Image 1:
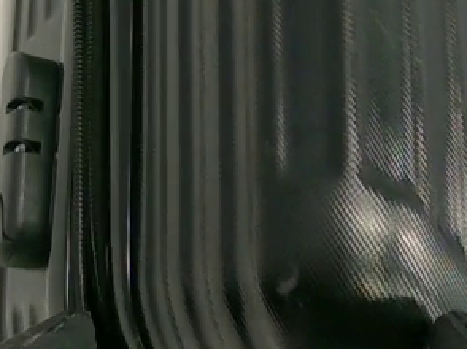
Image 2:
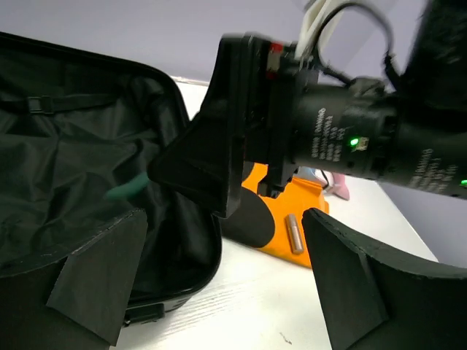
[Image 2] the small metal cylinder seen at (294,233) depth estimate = 531 millimeters
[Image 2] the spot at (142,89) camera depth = 529 millimeters
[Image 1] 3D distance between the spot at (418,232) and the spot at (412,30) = 55 millimeters
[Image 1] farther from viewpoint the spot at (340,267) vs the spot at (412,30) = the spot at (412,30)
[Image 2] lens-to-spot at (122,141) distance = 497 millimeters
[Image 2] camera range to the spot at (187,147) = 181 millimeters
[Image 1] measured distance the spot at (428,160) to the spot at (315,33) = 42 millimeters
